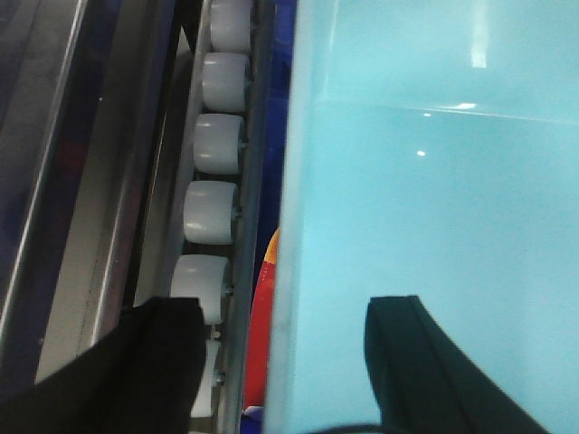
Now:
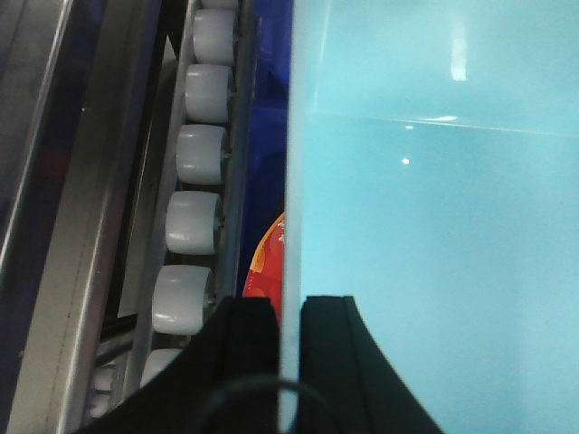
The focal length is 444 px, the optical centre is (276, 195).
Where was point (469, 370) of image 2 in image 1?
[491, 363]
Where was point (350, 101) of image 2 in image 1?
[370, 90]
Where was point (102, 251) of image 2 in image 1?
[120, 241]
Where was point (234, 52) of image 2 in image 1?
[251, 41]
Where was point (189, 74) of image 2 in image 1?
[206, 63]
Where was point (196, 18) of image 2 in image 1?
[213, 6]
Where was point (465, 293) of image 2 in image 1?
[487, 285]
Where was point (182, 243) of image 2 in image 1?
[199, 233]
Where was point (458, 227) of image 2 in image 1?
[480, 218]
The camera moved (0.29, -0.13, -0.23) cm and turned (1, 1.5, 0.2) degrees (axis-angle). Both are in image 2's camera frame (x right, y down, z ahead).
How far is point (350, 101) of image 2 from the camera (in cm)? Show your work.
Same point in image 1: (370, 90)
Lens distortion: small
With the camera's turn undone = (370, 90) rotated by (-1, -1.5, -0.2) degrees = (357, 98)
Shift in x = 357 - 350 = 7 px, too small to triangulate
Depth by eye ≈ 23.0 cm
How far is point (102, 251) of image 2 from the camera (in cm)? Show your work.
Same point in image 1: (120, 241)
Lens distortion: small
With the camera's turn undone = (120, 241) rotated by (-1, -1.5, -0.2) degrees = (107, 250)
Shift in x = 107 - 102 = 5 px, too small to triangulate
Depth by eye ≈ 24.9 cm
